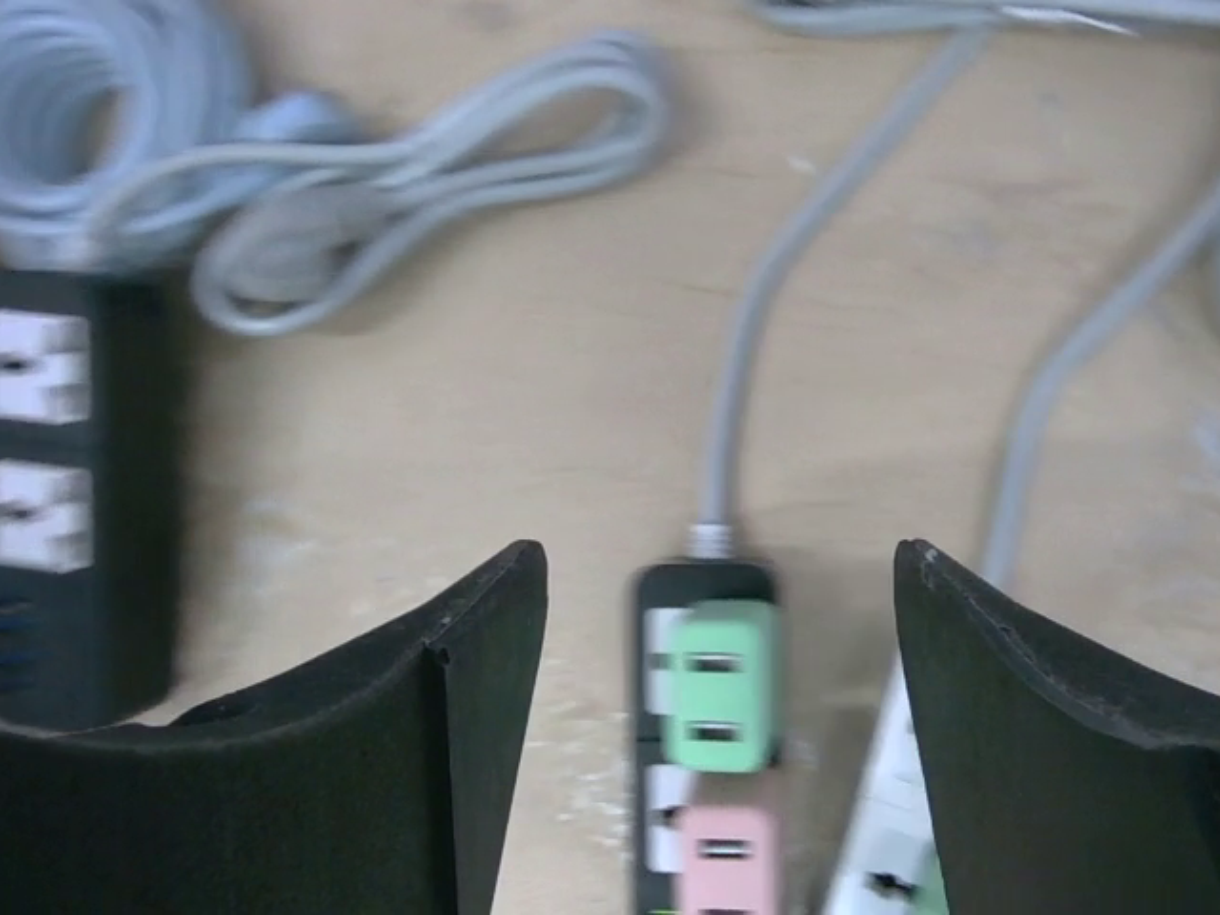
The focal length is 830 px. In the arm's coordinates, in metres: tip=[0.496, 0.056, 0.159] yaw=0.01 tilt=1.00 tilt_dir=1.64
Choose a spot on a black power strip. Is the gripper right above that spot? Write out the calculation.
Black power strip: at (75, 386)
Going straight down, the gripper lands at: (757, 556)
Error right in the image ≈ -0.217 m
Error up in the image ≈ 0.054 m
Image right, in the arm's axes = (cos(yaw), sin(yaw)) = (cos(0.01), sin(0.01)) = (1.000, 0.010)
Image up, in the arm's axes = (-sin(yaw), cos(yaw)) = (-0.010, 1.000)
Move = error right · image right + error up · image up = -0.217 · (1.000, 0.010) + 0.054 · (-0.010, 1.000) = (-0.218, 0.052) m
New position = tip + move = (0.496, 0.056) + (-0.218, 0.052) = (0.278, 0.108) m
Distance to move = √((-0.218)² + 0.052²) = 0.224 m
Lined up (within 0.02 m)? 0.224 ≥ 0.02, so no
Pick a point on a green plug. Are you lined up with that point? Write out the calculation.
Green plug: at (721, 649)
Going straight down, the gripper lands at: (757, 556)
Error right in the image ≈ -0.006 m
Error up in the image ≈ -0.024 m
Image right, in the arm's axes = (cos(yaw), sin(yaw)) = (cos(0.01), sin(0.01)) = (1.000, 0.010)
Image up, in the arm's axes = (-sin(yaw), cos(yaw)) = (-0.010, 1.000)
Move = error right · image right + error up · image up = -0.006 · (1.000, 0.010) + (-0.024) · (-0.010, 1.000) = (-0.006, -0.024) m
New position = tip + move = (0.496, 0.056) + (-0.006, -0.024) = (0.490, 0.032) m
Distance to move = √((-0.006)² + (-0.024)²) = 0.025 m
Lined up (within 0.02 m)? 0.025 ≥ 0.02, so no
